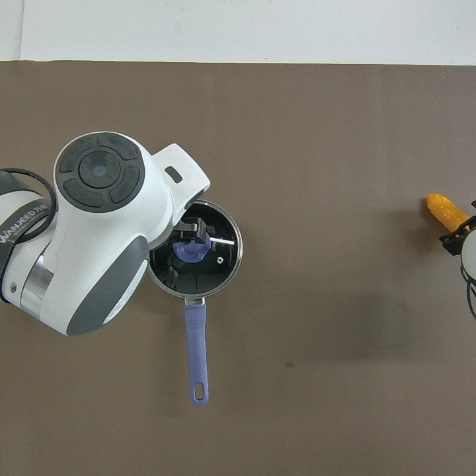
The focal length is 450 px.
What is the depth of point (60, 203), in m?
0.327
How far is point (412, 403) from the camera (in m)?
0.844
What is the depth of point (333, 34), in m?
0.944
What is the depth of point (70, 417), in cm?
82.7
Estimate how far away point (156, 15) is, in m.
0.948
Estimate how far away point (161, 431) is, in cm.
82.7
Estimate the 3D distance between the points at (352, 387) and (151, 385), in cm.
37.4
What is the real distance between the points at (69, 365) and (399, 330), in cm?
62.5
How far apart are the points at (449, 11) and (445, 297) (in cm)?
60.5
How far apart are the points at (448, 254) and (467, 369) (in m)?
0.219
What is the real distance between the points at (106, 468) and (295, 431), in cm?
34.9
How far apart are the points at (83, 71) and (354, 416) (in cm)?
86.2
